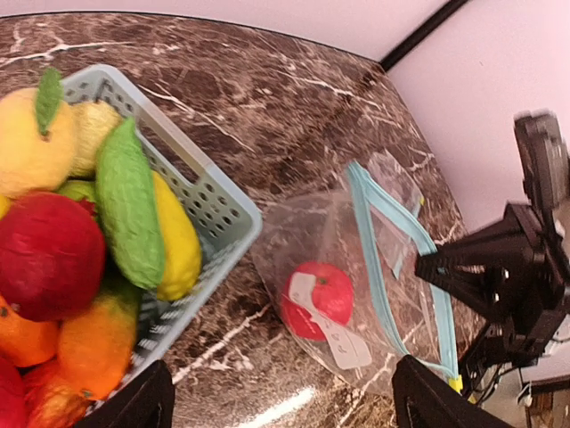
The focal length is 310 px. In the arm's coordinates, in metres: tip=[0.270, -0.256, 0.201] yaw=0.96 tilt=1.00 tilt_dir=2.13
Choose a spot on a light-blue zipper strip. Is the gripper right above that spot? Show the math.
Light-blue zipper strip: pixel (367, 192)
Spot straight below the gripper: (171, 362)
Offset right in the picture ≈ 0.066 m
Offset up in the picture ≈ 0.096 m
Picture right, in the arm's axes = (cos(yaw), sin(yaw)) = (cos(0.96), sin(0.96)) = (0.574, 0.819)
Picture up, in the arm's axes = (-sin(yaw), cos(yaw)) = (-0.819, 0.574)
Move = offset right × picture right + offset up × picture up = 0.066 × (0.574, 0.819) + 0.096 × (-0.819, 0.574) = (-0.041, 0.109) m
Goal = tip + move = (0.270, -0.256) + (-0.041, 0.109) = (0.229, -0.147) m
Distance to move = √((-0.041)² + 0.109²) = 0.116 m
Lined up (within 0.02 m)? 0.116 ≥ 0.02, so no
